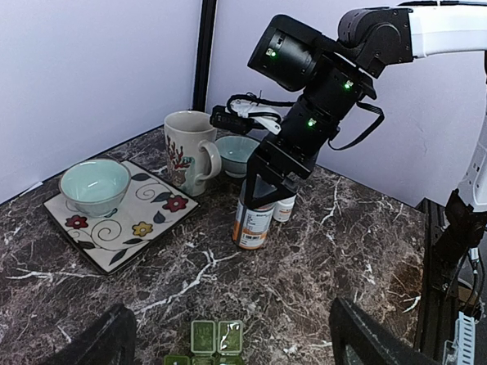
The sideways correction needed to align the end effector with the pale green bowl near (x=95, y=185) is 23.1 cm to the left.
The distance from the fingertips to the floral-patterned tray near (x=153, y=205) is 40.3 cm.
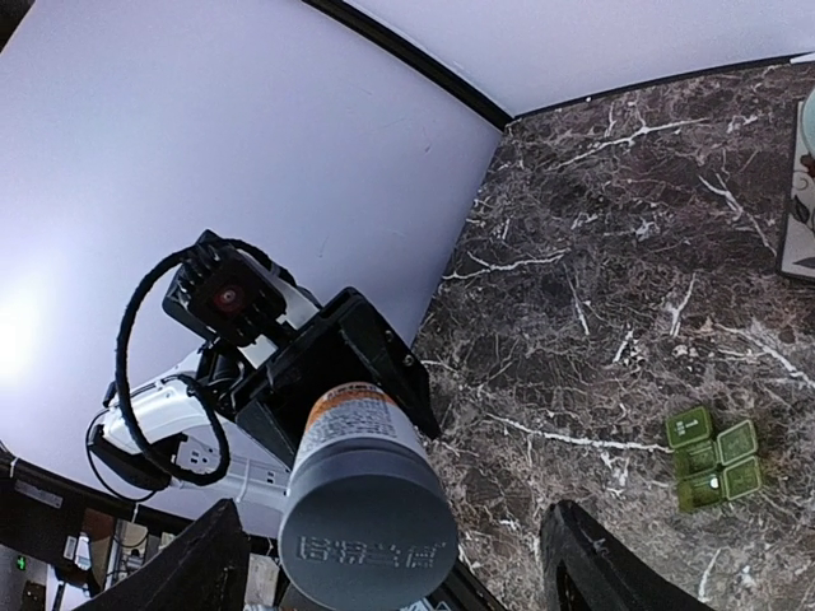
The sideways correction needed to align the end effector with the dark grey round plastic cap near (x=369, y=535) is 0.7 cm to the left.
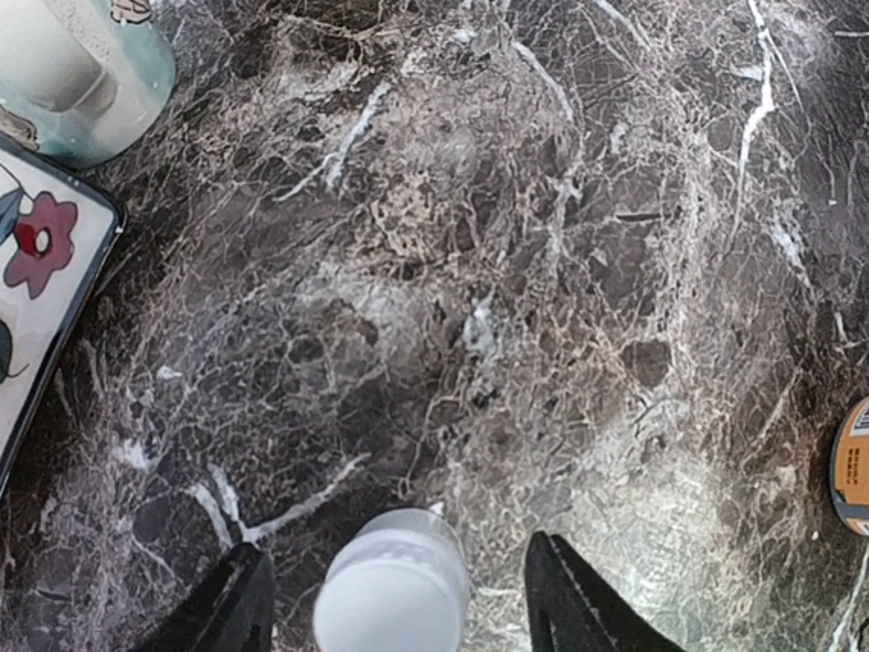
The sideways correction needed to align the end effector with the floral plate near (x=12, y=236) is 15.2 cm to the left.
